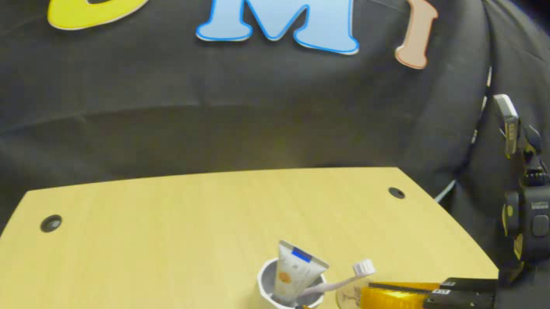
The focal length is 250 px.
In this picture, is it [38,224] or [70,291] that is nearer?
[70,291]

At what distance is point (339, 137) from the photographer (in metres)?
0.71

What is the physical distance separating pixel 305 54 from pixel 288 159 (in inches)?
13.26

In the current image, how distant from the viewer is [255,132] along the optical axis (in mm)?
640

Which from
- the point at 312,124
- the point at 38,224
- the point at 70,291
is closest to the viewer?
the point at 70,291

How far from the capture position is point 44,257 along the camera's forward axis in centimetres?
28.6

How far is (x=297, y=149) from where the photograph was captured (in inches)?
27.33

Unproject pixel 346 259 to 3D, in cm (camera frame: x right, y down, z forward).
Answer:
(14.6, 22.5, 42.7)

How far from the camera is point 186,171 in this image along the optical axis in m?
0.62

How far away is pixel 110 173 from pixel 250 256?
0.46 metres

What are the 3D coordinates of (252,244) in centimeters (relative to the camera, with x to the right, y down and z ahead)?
(-4.2, 19.2, 43.3)

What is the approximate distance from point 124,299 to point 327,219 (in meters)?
0.46

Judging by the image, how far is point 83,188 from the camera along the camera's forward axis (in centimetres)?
51.6

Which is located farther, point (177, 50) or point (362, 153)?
point (362, 153)

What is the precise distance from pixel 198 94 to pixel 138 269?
0.45 metres

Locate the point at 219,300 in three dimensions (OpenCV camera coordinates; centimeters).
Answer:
(-8.2, 25.0, 30.5)

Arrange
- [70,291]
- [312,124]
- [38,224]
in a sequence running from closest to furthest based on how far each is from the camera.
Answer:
[70,291], [38,224], [312,124]

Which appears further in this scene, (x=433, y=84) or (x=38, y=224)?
(x=433, y=84)

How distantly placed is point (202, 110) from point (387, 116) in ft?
1.81

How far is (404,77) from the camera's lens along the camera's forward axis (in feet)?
2.25

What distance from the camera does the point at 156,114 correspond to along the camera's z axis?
54.4 centimetres

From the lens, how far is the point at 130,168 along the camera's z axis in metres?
0.57

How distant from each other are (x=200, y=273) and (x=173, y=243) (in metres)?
0.10
